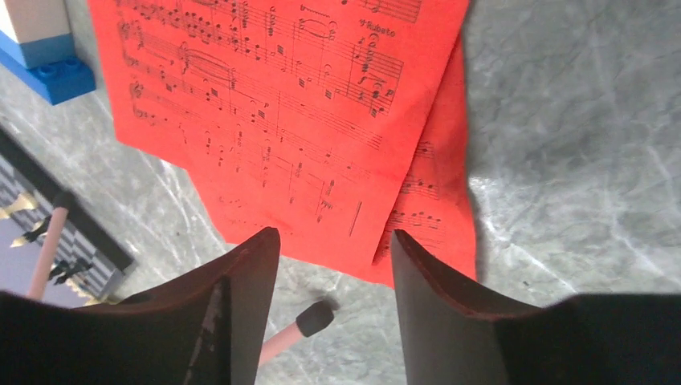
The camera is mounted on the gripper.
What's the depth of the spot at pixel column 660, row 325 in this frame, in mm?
Maybe 31 mm.

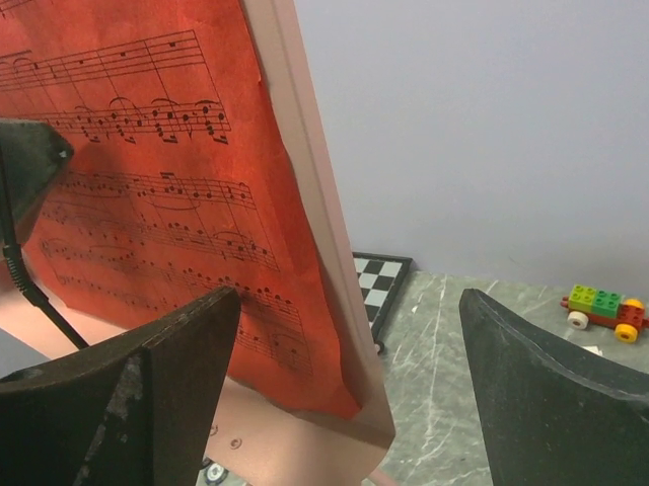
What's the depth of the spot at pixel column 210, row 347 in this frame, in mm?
Maybe 126 mm.

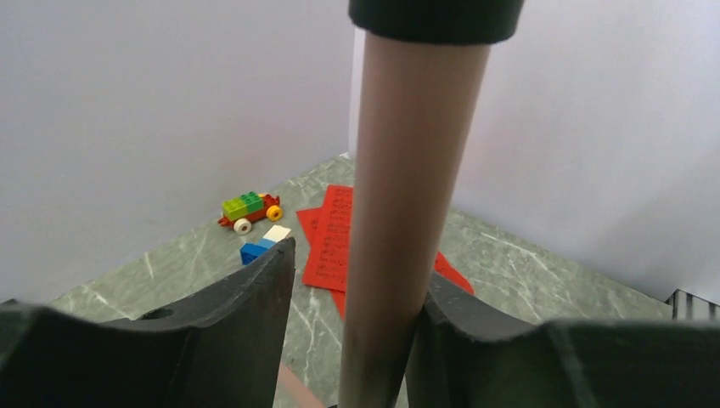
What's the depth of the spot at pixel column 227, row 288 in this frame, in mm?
Maybe 94 mm.

